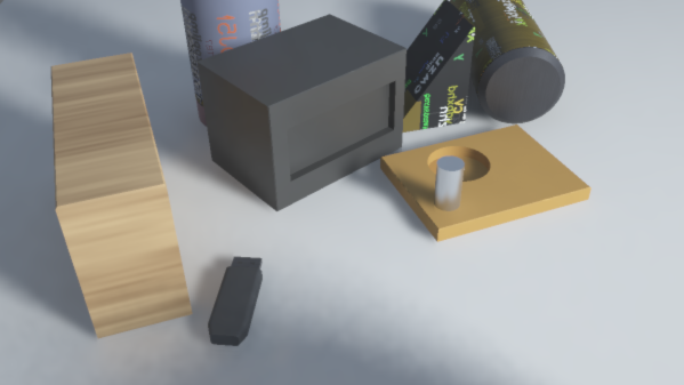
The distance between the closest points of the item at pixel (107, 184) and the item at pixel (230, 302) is 1 cm.
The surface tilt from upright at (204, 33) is 0 deg.
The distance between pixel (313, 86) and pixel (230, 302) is 12 cm.
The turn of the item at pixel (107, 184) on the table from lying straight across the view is 70 deg.
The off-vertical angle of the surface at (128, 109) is 90 deg.
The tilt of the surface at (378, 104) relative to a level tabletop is 90 deg.
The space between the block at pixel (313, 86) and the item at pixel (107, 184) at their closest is 3 cm.
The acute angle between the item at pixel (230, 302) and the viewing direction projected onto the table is 6 deg.
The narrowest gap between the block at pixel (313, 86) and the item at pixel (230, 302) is 4 cm.
